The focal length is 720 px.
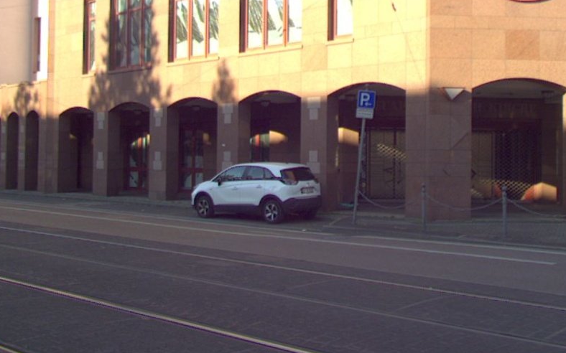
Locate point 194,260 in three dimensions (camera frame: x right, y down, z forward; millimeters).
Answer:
(-1769, 1620, 14409)

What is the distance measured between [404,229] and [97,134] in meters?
13.9

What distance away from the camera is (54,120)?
30.7 m

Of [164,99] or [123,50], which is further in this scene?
[123,50]

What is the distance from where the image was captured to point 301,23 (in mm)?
21285

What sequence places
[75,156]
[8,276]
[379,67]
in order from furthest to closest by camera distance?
[75,156] → [379,67] → [8,276]

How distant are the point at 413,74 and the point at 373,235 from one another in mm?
4301

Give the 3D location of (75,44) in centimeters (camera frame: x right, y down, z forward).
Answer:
(-863, -536, 2968)

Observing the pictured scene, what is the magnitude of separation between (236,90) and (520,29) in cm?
905

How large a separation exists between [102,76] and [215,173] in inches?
230

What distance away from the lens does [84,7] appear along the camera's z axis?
1162 inches

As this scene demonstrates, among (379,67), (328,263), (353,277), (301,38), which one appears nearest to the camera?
(353,277)

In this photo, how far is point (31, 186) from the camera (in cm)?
3284

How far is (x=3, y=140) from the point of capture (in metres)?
33.9

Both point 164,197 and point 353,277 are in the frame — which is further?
point 164,197

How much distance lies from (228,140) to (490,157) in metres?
10.2

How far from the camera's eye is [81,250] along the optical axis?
15.7m

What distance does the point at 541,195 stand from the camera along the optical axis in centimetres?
2470

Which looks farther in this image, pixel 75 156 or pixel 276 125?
pixel 75 156

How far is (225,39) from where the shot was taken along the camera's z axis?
23.7m

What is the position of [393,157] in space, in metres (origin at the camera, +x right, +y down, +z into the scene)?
(4.11, -0.69, 26.59)

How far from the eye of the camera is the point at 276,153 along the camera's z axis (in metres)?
26.1

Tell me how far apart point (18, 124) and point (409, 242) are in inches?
866
